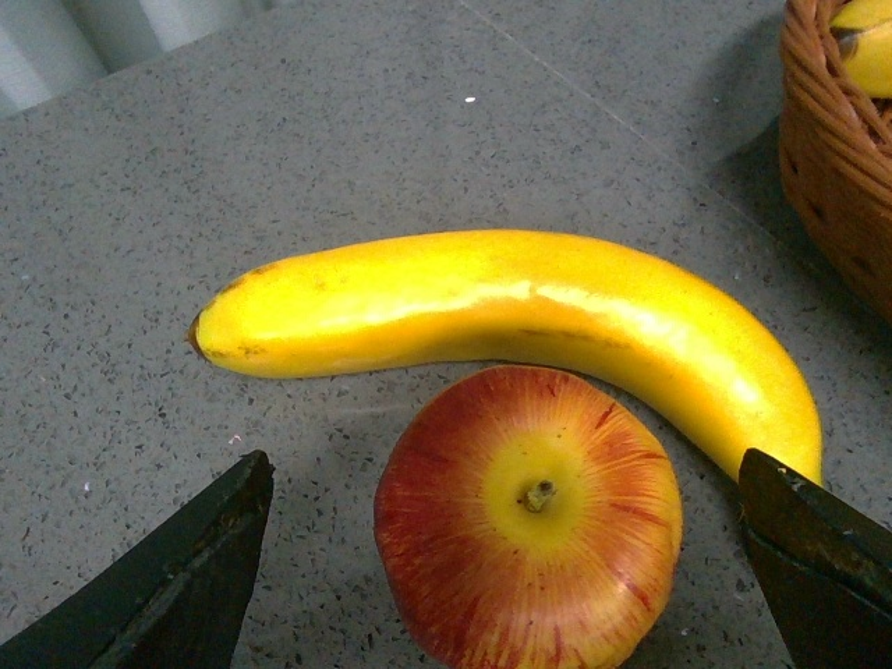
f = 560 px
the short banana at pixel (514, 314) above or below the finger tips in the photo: above
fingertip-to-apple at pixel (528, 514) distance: 0.015 m
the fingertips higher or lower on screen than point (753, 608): higher
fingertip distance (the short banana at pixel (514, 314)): 0.069 m
